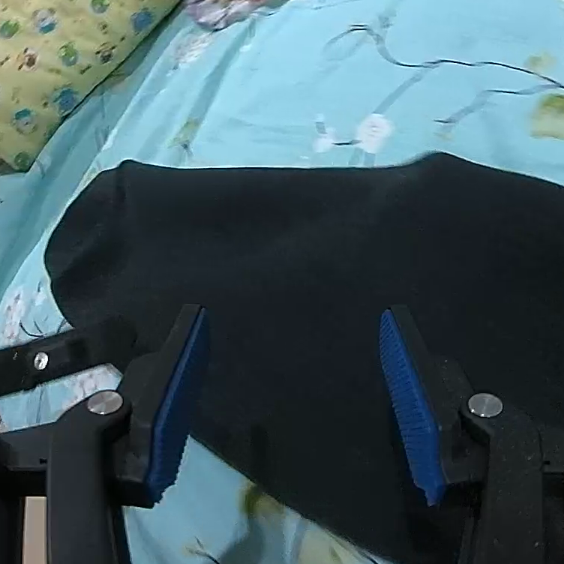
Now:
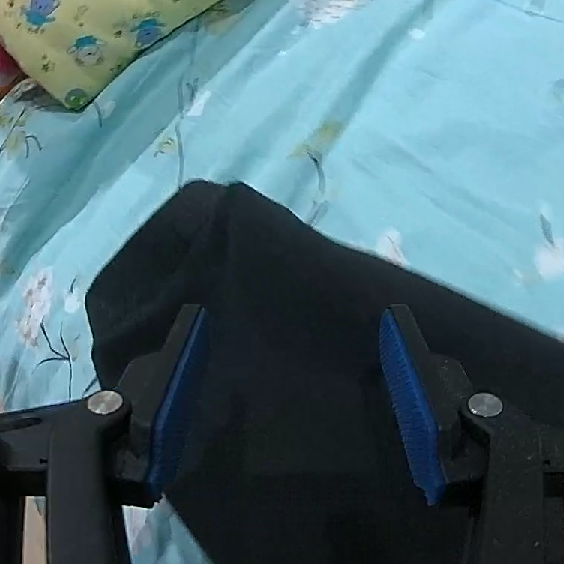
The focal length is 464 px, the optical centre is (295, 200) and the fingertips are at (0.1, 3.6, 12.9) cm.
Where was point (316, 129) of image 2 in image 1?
[182, 126]
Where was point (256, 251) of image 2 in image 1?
[140, 190]
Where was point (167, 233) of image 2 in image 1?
[88, 202]
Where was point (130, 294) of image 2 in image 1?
[69, 243]
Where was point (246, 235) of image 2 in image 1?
[137, 188]
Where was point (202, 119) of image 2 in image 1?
[112, 149]
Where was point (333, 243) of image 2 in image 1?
[190, 170]
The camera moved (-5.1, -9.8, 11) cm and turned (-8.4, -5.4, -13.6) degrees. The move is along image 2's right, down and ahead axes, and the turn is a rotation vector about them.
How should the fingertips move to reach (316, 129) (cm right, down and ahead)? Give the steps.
Same point in image 1: (182, 126)
Lens distortion: small
Without the rotation = (182, 126) rotated by (8.4, 5.4, 13.6) degrees = (253, 36)
Disparity in y = 36 - 129 = -93 px
Pixels from centre = 36 - 200 = -164 px
Depth = (focal length · move down - pixels from centre · move ahead) / disparity = (464 · (-9.8) - (-164) · 11) / (-93) = (-4547.2 - (-1804)) / (-93) = -2743.2 / (-93) = 29.5 cm
Right of the camera = (x - centre x) · depth / focal length = (316 - 295) · 29.5 / 464 = 1.3 cm
Down from the camera = (y - centre y) · depth / focal length = (129 - 200) · 29.5 / 464 = -4.5 cm
From the fingertips = (right, down, depth) - fingertips = (1.3, -4.5, 29.5) - (0.1, 3.6, 12.9) = (1.2, -8.1, 16.6) cm
Would closing now pinch that exact spot? no
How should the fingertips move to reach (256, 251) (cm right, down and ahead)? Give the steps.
Same point in image 1: (140, 190)
Lens distortion: small
Without the rotation = (140, 190) rotated by (8.4, 5.4, 13.6) degrees = (199, 92)
Disparity in y = 92 - 251 = -159 px
Pixels from centre = 92 - 200 = -108 px
Depth = (focal length · move down - pixels from centre · move ahead) / disparity = (464 · (-9.8) - (-108) · 11) / (-159) = (-4547.2 - (-1188)) / (-159) = -3359.2 / (-159) = 21.1 cm
Right of the camera = (x - centre x) · depth / focal length = (256 - 295) · 21.1 / 464 = -1.8 cm
Down from the camera = (y - centre y) · depth / focal length = (251 - 200) · 21.1 / 464 = 2.3 cm
From the fingertips = (right, down, depth) - fingertips = (-1.8, 2.3, 21.1) - (0.1, 3.6, 12.9) = (-1.9, -1.3, 8.2) cm
Would closing now pinch that exact spot? no
